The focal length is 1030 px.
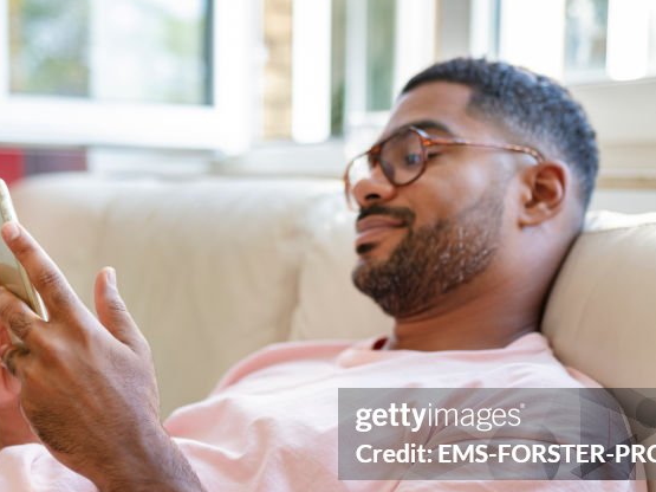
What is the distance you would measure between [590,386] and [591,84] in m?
0.85

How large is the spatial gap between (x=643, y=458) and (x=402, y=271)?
0.40 metres

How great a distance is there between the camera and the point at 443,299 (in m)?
1.33

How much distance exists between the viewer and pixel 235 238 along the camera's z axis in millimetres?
1859

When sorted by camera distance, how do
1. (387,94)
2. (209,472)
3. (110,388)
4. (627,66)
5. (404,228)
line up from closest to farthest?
(110,388) → (209,472) → (404,228) → (627,66) → (387,94)

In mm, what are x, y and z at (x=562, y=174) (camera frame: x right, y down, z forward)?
(298, -91, 1368)

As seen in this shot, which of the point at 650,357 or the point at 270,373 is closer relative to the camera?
the point at 650,357

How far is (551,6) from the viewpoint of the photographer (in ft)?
6.87

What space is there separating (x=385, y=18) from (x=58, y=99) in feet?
2.89

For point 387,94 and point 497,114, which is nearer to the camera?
point 497,114

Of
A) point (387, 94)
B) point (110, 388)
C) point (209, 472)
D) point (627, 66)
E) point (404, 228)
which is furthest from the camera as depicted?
point (387, 94)

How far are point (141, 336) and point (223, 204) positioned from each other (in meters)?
1.03

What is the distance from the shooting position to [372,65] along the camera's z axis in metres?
2.73

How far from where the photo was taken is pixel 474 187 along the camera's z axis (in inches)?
52.7

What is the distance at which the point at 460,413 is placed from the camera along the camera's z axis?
1.04 m

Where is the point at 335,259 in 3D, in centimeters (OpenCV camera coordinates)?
(1, 2, 168)

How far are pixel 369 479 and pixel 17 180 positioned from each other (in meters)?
2.49

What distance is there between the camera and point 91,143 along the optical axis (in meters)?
2.73

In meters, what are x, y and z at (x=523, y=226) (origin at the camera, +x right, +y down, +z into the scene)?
(0.24, -0.02, 1.34)

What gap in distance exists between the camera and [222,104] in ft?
9.40

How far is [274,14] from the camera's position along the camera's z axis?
3196mm

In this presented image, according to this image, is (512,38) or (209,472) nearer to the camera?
(209,472)

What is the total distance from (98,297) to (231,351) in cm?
80
